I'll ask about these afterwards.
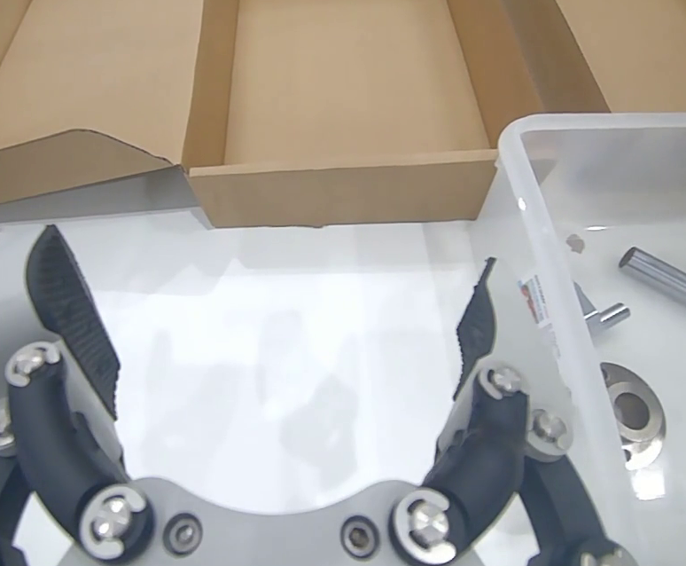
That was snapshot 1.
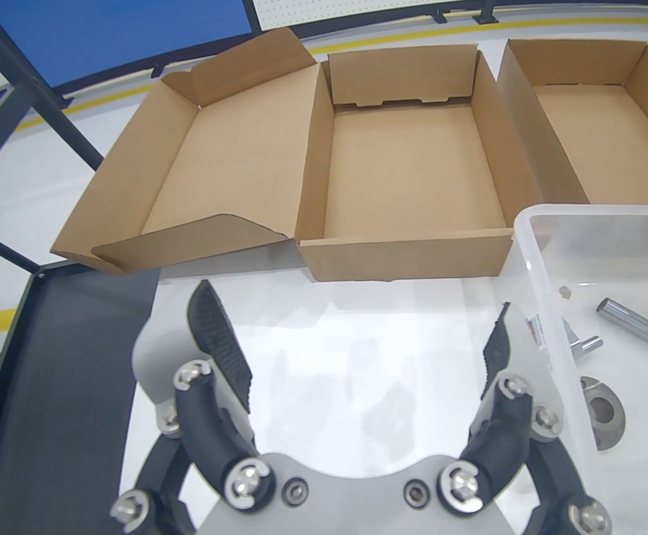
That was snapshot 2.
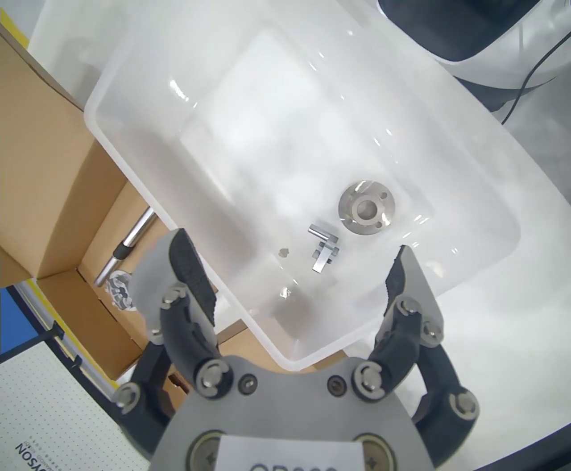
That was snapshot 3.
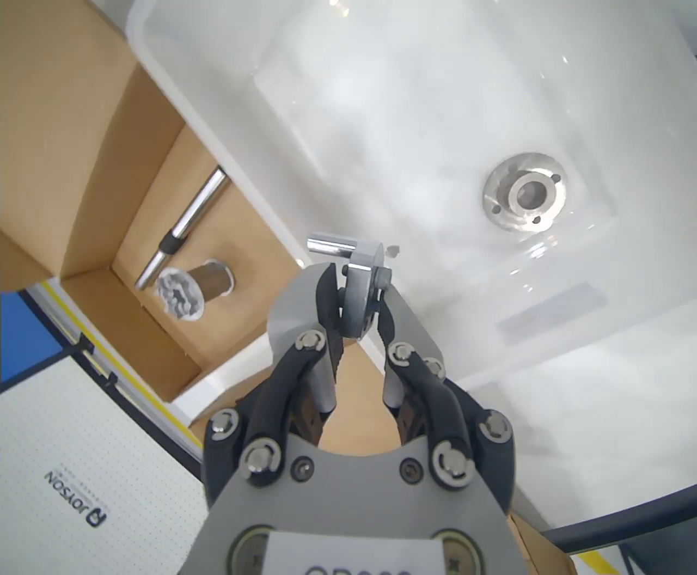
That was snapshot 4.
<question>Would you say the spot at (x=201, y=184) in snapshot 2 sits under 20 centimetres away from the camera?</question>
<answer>No</answer>
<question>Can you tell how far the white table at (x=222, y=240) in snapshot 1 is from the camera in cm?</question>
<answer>28.7</answer>
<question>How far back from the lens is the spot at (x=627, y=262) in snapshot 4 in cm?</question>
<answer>18.3</answer>
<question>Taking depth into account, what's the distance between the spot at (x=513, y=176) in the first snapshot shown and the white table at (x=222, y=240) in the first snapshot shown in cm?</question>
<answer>17.9</answer>
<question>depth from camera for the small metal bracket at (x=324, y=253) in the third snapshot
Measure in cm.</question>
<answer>24.1</answer>
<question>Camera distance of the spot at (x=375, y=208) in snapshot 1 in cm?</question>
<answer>27.9</answer>
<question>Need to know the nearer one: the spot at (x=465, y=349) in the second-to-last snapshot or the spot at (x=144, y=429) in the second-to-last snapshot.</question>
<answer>spot at (x=144, y=429) in the second-to-last snapshot</answer>
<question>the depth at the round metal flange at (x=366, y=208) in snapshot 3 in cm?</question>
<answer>21.9</answer>
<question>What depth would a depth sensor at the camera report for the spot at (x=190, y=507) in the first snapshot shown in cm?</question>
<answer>6.4</answer>
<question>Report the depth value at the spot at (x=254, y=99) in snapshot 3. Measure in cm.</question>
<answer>22.4</answer>
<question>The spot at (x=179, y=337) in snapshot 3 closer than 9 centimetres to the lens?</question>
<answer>Yes</answer>
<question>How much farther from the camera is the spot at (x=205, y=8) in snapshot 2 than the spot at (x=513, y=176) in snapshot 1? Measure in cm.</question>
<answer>71.9</answer>
